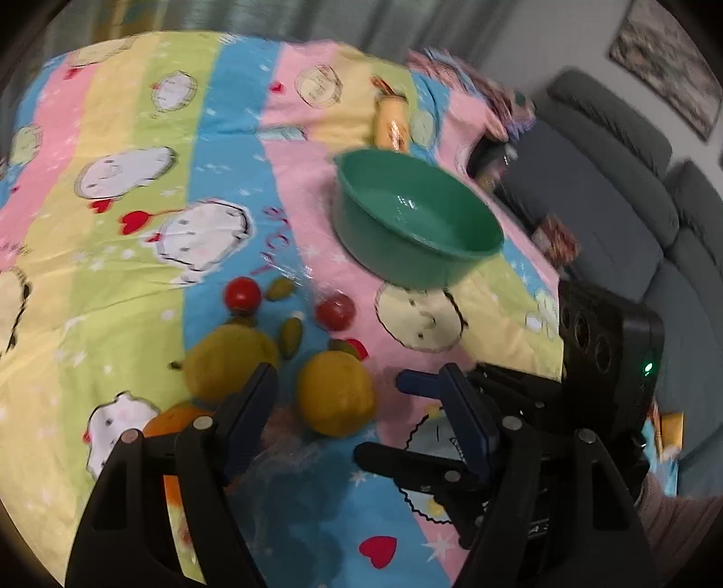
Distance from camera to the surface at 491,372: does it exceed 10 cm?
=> Yes
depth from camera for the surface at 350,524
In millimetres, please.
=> 132 mm
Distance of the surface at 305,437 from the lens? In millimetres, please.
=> 161 mm
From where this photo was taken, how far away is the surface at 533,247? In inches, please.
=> 21.9 in
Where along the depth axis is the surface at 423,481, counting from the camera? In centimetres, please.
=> 10.0 cm
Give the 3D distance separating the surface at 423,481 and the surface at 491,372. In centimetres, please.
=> 10.8 cm
